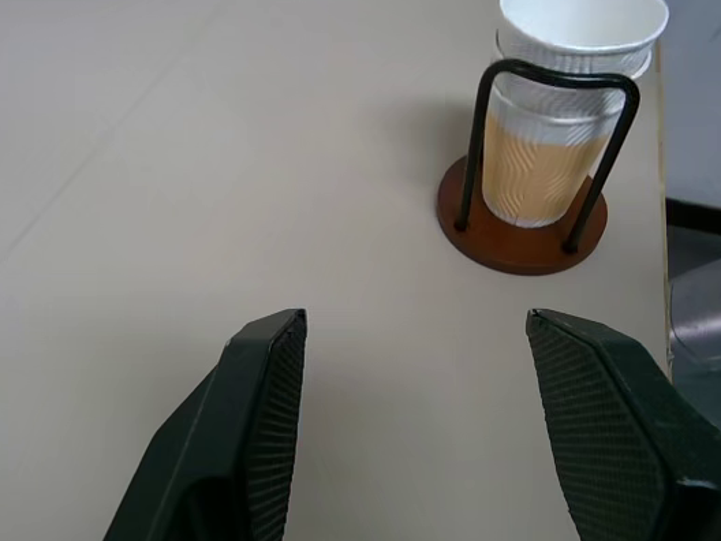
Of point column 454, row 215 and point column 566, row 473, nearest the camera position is point column 566, row 473.
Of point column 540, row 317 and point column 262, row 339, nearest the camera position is point column 262, row 339.
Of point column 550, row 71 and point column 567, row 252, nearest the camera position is point column 550, row 71.
